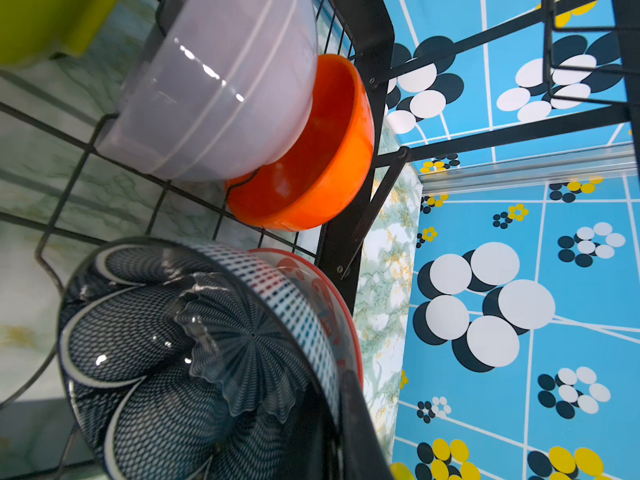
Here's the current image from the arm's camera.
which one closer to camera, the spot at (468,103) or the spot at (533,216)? The spot at (468,103), it seems.
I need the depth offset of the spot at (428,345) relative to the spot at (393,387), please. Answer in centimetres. 6.6 centimetres more distance.
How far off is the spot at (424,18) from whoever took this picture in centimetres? Maybe 32.2 centimetres.
